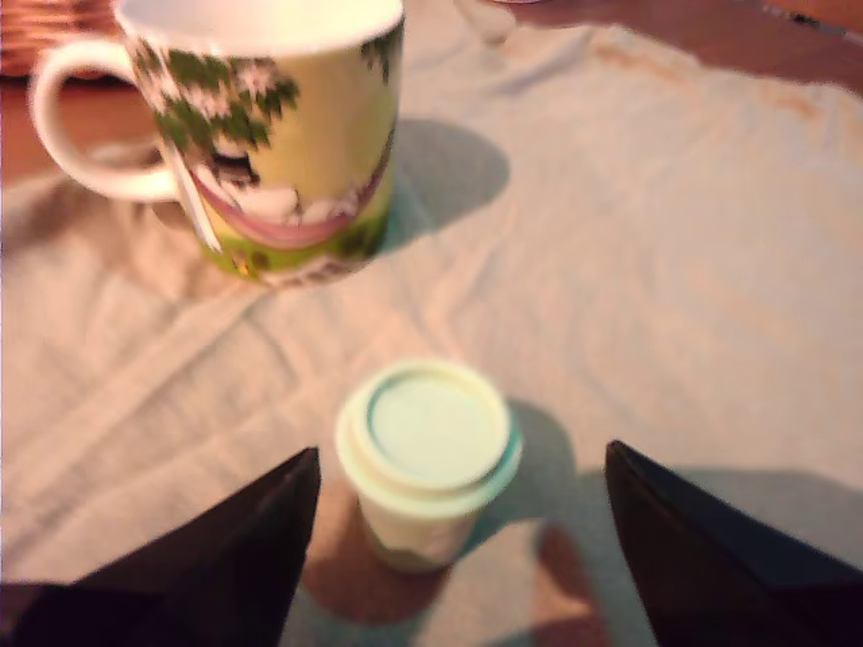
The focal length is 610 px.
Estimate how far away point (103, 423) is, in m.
0.157
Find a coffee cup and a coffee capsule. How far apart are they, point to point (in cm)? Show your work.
Coffee cup: pixel (277, 135), depth ≈ 16.5 cm
Coffee capsule: pixel (429, 460), depth ≈ 11.1 cm
Difference across the image ≈ 8.7 cm
Depth difference = 16.5 - 11.1 = 5.4 cm
Total distance = √(difference across the image² + depth difference²) = √(8.7² + 5.4²) = 10.2 cm
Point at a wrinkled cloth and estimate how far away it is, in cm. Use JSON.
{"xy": [647, 270], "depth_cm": 22.5}
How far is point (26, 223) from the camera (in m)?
0.204
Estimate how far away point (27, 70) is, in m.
0.284
